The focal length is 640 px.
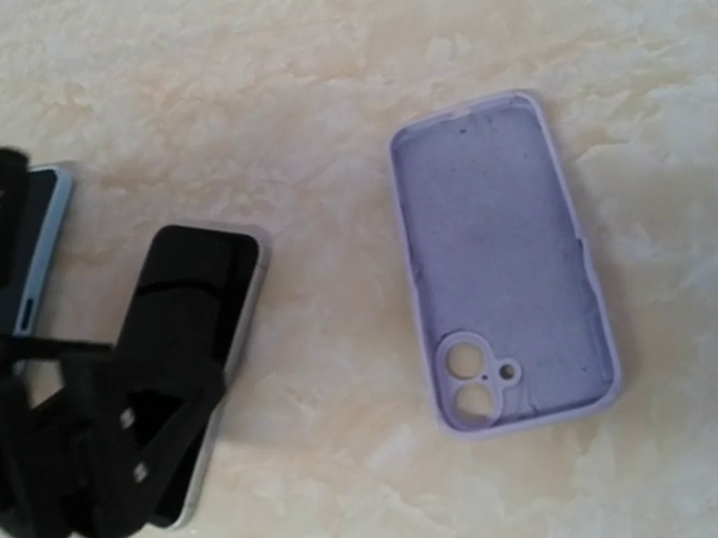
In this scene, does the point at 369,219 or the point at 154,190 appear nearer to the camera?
the point at 369,219

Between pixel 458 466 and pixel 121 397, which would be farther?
pixel 458 466

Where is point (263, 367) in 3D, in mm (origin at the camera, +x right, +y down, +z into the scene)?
(-45, 46, 296)

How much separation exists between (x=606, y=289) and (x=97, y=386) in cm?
19.9

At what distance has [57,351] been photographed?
0.29 metres

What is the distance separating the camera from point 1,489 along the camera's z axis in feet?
0.66

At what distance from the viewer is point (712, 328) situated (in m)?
0.24

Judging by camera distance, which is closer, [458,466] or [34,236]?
[458,466]

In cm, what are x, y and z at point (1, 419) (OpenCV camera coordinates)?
(-11.4, 4.8, 18.6)

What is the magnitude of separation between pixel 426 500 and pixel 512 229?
0.397 ft

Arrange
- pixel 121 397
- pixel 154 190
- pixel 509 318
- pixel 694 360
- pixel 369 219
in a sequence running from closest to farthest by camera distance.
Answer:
pixel 121 397 → pixel 694 360 → pixel 509 318 → pixel 369 219 → pixel 154 190

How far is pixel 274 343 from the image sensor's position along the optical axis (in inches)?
11.74

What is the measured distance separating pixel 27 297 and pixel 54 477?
18.6cm

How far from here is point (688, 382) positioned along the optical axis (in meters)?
0.23

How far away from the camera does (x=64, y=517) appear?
0.663 feet

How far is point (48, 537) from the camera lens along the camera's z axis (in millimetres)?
196

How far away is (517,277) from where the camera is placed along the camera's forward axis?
0.884ft

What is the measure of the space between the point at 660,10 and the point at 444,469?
245 millimetres

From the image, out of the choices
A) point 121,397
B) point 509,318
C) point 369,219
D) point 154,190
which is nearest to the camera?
point 121,397

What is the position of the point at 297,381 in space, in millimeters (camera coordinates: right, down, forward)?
(-28, 51, 288)

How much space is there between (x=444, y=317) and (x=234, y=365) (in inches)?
4.04

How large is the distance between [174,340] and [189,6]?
0.24m

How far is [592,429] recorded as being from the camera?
0.785 ft
